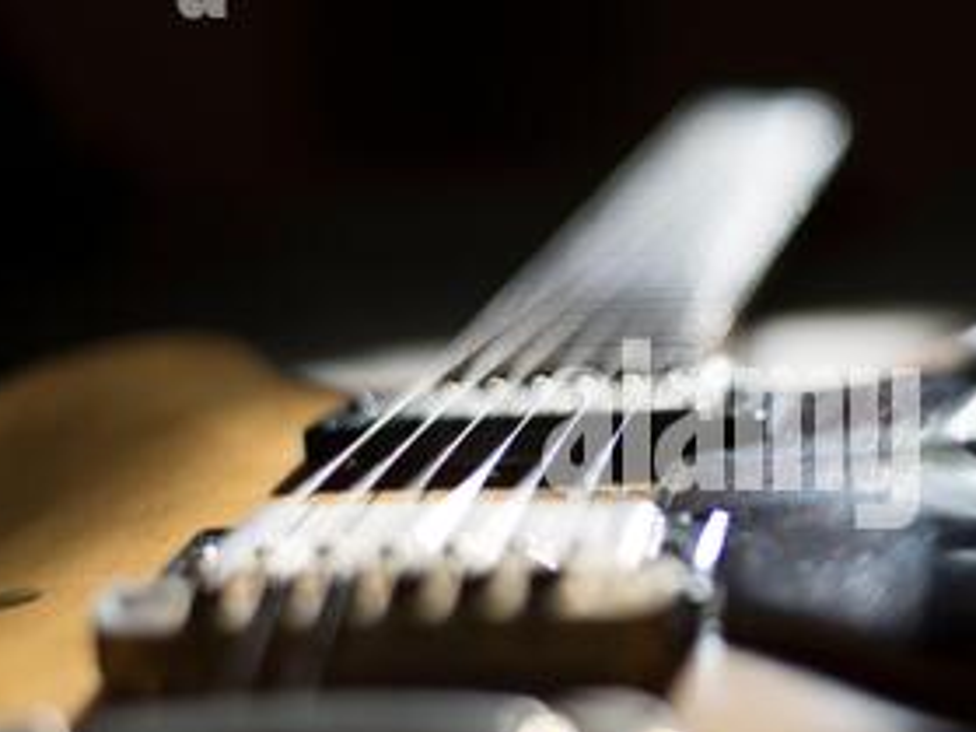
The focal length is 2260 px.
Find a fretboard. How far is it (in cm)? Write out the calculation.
Position in the image: (673, 236)
Edges: (460, 369), (834, 106)
Size in the image = sqrt((834 - 460)^2 + (369 - 106)^2) = 457 px
Physical size: about 10.5 cm
Depth = focal length * physical size / size in the image = 2260 * 10.5 / 457 = 51.9 cm
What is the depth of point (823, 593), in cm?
32.0
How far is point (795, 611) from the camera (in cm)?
31.8
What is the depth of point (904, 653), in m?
0.310
